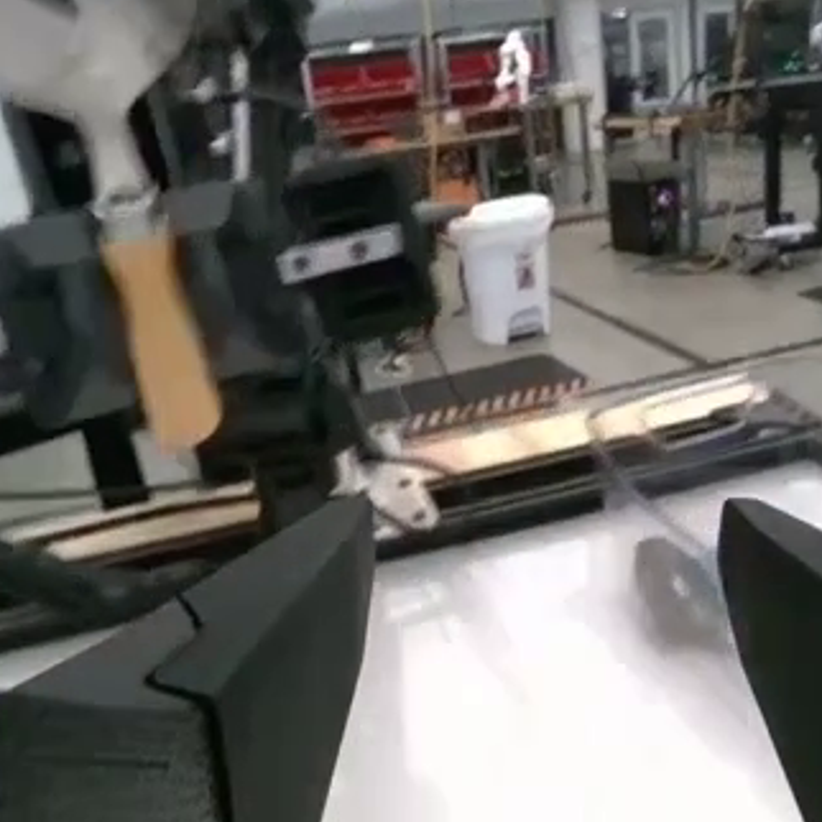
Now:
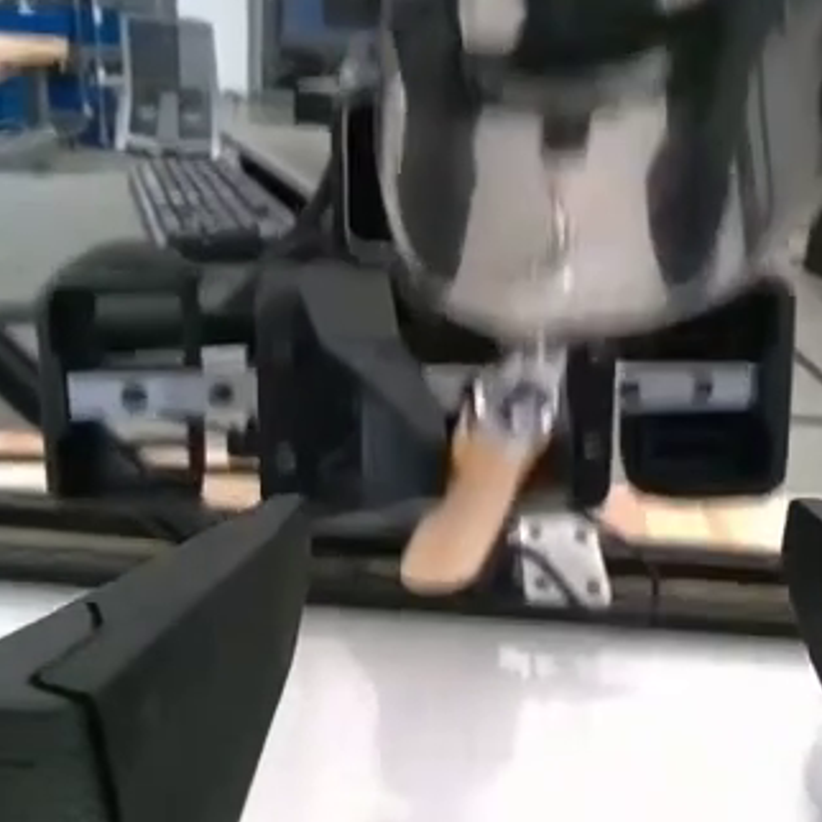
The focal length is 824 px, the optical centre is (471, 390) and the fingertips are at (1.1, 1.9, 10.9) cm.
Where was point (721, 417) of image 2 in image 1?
[380, 268]
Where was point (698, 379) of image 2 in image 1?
[353, 244]
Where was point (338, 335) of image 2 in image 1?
[51, 259]
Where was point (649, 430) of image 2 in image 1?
[333, 296]
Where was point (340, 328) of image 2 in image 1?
[48, 259]
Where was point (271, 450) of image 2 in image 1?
[20, 365]
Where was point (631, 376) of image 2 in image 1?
[300, 253]
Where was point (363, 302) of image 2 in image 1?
[67, 234]
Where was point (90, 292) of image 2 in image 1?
out of view
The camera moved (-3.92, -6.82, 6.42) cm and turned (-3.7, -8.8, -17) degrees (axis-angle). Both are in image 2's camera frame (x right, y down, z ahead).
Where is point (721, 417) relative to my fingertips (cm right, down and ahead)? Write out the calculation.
Match in image 1: (380, 268)
Lens distortion: small
Corrected for the turn = (380, 268) rotated by (3.7, 8.8, 17) degrees = (553, 211)
Shift in y = 211 − 417 = -206 px
Pixels from centre = 211 − 390 = -179 px
Depth = (focal length × move down − pixels from centre × move ahead) / shift = (824 × (-6.82) − (-179) × 6.42) / (-206) = (-5619.68 − (-1149.18)) / (-206) = -4470.5 / (-206) = 21.7 cm
Right of the camera = (x − centre x) × depth / focal length = (721 − 471) × 21.7 / 824 = 6.6 cm
Down from the camera = (y − centre y) × depth / focal length = (417 − 390) × 21.7 / 824 = 0.7 cm
Offset = (right, down, depth) − fingertips = (6.6, 0.7, 21.7) − (1.1, 1.9, 10.9) = (5.5, -1.2, 10.8) cm
If I closed now, would that point be between the fingertips? no
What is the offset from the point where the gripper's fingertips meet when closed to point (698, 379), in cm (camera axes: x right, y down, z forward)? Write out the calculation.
Match in image 1: (353, 244)
Lens distortion: small
Corrected for the turn = (353, 244) rotated by (3.7, 8.8, 17) degrees = (534, 180)
Shift in y = 180 − 379 = -199 px
Pixels from centre = 180 − 390 = -210 px
Depth = (focal length × move down − pixels from centre × move ahead) / shift = (824 × (-6.82) − (-210) × 6.42) / (-199) = (-5619.68 − (-1348.2)) / (-199) = -4271.48 / (-199) = 21.5 cm
Right of the camera = (x − centre x) × depth / focal length = (698 − 471) × 21.5 / 824 = 5.9 cm
Down from the camera = (y − centre y) × depth / focal length = (379 − 390) × 21.5 / 824 = -0.3 cm
Offset = (right, down, depth) − fingertips = (5.9, -0.3, 21.5) − (1.1, 1.9, 10.9) = (4.8, -2.2, 10.6) cm
If I closed now, would that point be between the fingertips? no
